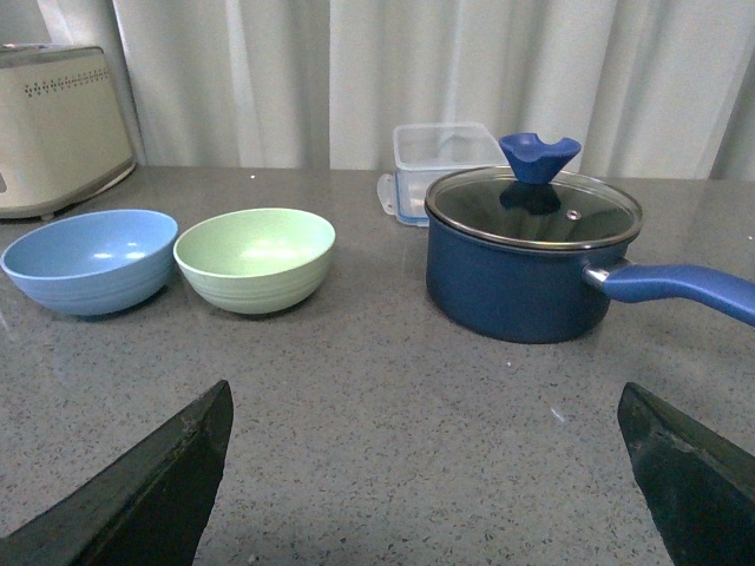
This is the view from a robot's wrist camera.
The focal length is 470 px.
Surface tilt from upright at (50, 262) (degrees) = 34 deg
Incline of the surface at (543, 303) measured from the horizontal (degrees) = 85 deg
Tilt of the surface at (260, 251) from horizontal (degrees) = 55 deg
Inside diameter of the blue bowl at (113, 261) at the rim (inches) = 5.1 in
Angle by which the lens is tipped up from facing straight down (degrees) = 59 deg
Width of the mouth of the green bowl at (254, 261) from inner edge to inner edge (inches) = 5.0 in
